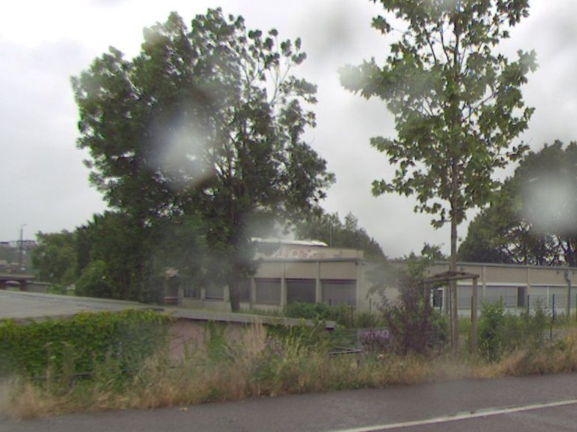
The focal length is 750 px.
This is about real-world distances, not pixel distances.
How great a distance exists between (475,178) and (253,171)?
25.9 meters

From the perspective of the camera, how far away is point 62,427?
23.4 feet

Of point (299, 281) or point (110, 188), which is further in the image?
point (299, 281)

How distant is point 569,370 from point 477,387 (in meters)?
2.79

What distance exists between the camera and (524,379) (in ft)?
34.5

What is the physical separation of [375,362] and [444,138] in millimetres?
3374

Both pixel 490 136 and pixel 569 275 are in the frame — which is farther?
pixel 569 275

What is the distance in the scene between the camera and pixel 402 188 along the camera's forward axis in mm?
12224

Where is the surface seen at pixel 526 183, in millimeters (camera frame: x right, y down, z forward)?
(23525, -3305, 71990)

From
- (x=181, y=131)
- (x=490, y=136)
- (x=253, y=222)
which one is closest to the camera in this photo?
(x=490, y=136)

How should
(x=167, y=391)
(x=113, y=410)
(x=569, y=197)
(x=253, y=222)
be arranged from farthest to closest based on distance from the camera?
(x=569, y=197) > (x=253, y=222) > (x=167, y=391) > (x=113, y=410)

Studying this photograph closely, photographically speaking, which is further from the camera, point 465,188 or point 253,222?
point 253,222

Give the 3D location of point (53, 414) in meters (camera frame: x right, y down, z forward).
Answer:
(-2.26, 1.89, 7.75)

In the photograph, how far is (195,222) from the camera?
3273cm

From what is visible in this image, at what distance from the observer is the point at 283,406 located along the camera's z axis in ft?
26.8

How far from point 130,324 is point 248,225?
1675 centimetres

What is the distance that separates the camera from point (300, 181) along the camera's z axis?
38.0 meters

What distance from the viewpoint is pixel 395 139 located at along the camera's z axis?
1344 centimetres

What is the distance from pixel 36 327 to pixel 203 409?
12.1 metres

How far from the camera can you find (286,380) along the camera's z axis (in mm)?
9613

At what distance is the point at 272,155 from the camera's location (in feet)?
124

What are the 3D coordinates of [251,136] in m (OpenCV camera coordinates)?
(-1.82, -4.10, 42.08)

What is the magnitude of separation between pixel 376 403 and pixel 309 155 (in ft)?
99.6
